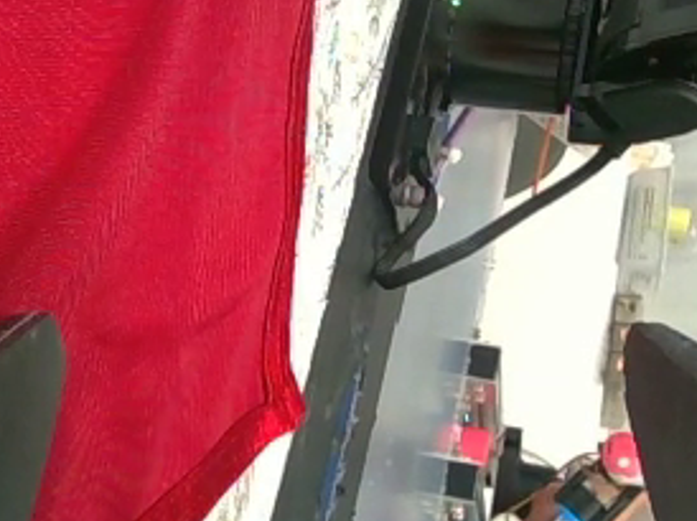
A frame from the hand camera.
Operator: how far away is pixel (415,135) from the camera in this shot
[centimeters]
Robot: Around 43.2 centimeters.
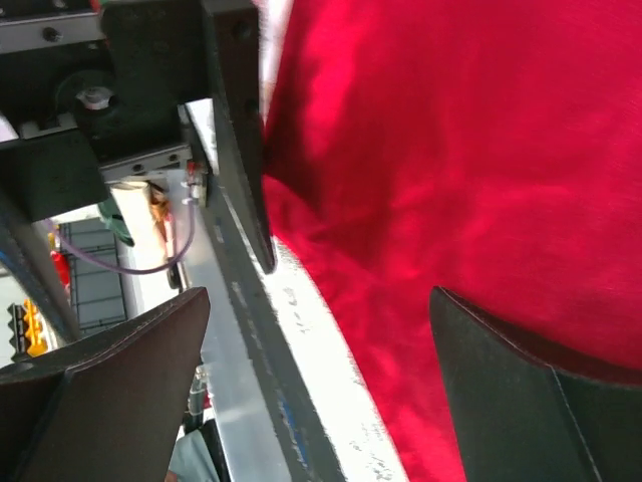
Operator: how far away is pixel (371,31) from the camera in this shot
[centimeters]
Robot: Around 16.3 centimeters.
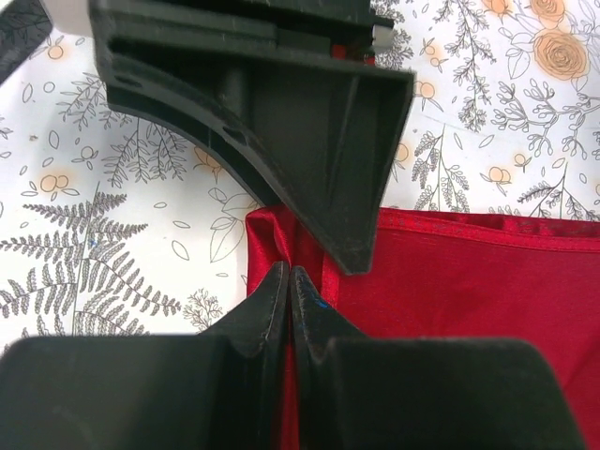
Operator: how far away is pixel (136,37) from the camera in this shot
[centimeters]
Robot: Around 9.2 centimeters.
